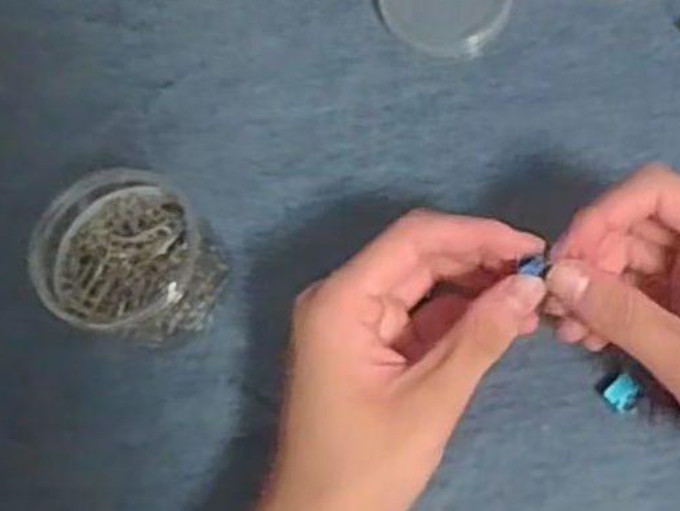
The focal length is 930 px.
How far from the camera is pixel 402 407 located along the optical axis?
347 millimetres

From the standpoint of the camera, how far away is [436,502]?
0.397 metres

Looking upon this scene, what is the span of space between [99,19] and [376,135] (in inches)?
6.44

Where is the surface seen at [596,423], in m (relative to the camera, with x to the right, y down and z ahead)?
(0.109, 0.071, 0.394)

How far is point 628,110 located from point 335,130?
0.144 meters

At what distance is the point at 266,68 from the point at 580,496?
0.253 metres

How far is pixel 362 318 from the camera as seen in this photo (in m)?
0.347

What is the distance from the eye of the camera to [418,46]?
464mm

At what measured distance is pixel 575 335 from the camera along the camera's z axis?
36.5 centimetres

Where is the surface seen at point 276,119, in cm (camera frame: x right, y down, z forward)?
(-3.0, -6.7, 46.6)

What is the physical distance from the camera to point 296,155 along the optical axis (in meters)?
0.456

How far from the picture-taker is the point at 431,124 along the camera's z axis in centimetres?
45.0

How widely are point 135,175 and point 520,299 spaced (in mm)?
192

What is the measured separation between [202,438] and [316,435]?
0.319 ft

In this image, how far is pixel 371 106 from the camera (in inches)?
18.09

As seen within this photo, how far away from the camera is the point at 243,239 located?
0.445 m

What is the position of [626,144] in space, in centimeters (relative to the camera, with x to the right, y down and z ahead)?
(13.6, -5.2, 42.9)
